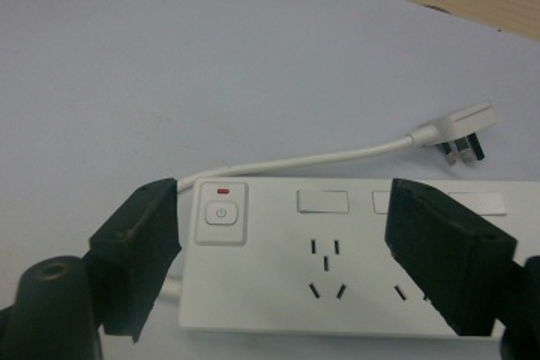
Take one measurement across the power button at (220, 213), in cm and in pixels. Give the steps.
Physical size ≈ 1.8 cm
Opposite edges: (206, 213), (237, 213)
Size in pixels = 237 - 206 = 31 px
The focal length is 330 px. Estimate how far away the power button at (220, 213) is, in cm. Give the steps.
Distance from the camera = focal length * physical size / size in pixels = 330 * 1.8 / 31 = 19.2 cm
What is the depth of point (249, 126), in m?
0.24
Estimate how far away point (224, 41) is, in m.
0.29
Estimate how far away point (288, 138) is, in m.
0.24
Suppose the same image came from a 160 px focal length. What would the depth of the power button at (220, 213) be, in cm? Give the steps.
Distance from the camera = focal length * physical size / size in pixels = 160 * 1.8 / 31 = 9.3 cm
